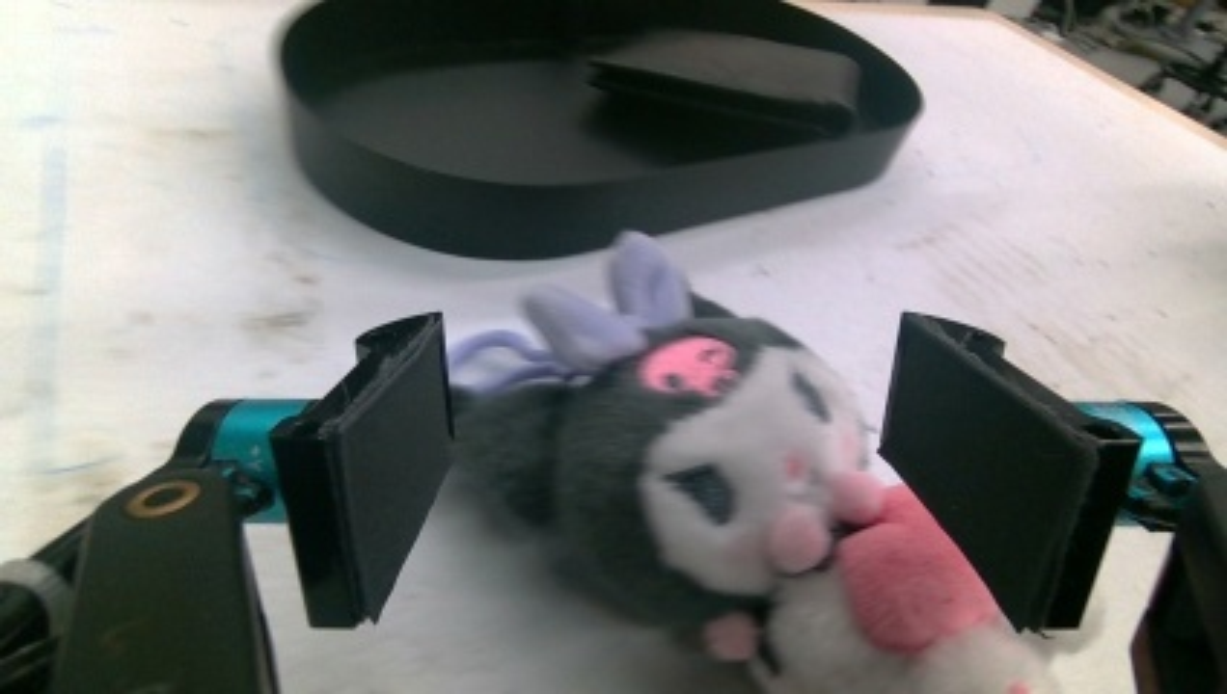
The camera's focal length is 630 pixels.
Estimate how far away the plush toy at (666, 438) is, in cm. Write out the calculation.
Real span ~ 7.5 cm
Edge pixels: (527, 315), (810, 567)
Span in the image = sqrt((810 - 527)**2 + (567 - 315)**2) = 379 px
Depth = focal length * real span / span in the image = 630 * 7.5 / 379 = 12.5 cm
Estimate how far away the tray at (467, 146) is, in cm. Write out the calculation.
Real span ~ 24.7 cm
Edge pixels: (290, 130), (907, 130)
Span in the image = 907 - 290 = 617 px
Depth = focal length * real span / span in the image = 630 * 24.7 / 617 = 25.2 cm
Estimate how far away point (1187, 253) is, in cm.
32.0
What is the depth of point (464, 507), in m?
0.149
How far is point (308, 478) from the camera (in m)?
0.067
